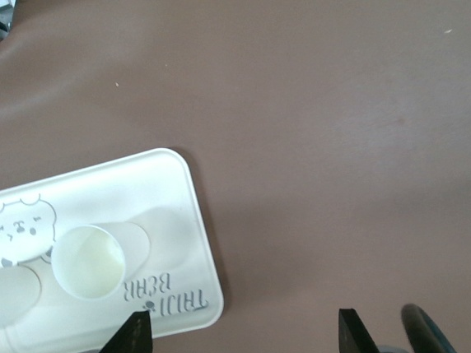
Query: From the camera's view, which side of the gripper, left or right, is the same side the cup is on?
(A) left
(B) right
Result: A
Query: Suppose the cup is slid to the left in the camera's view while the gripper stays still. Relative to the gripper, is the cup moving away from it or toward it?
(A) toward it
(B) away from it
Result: B
